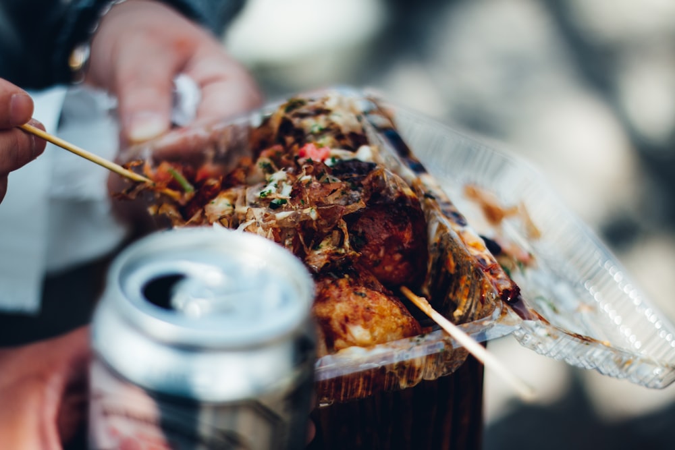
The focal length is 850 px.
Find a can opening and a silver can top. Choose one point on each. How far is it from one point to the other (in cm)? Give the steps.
Can opening: pixel (162, 289), depth: about 23.0 cm
Silver can top: pixel (209, 288), depth: about 23.1 cm
Gap in the image plane: about 1.3 cm
Depth gap = 23.1 - 23.0 = 0.1 cm
Straight-line distance = sqrt(gap in the image plane^2 + depth gap^2) = sqrt(1.3^2 + 0.1^2) = 1.3 cm
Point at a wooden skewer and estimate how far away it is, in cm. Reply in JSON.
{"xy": [471, 345], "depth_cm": 29.1}
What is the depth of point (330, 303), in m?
0.32
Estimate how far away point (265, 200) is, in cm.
34.9
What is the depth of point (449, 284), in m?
0.35
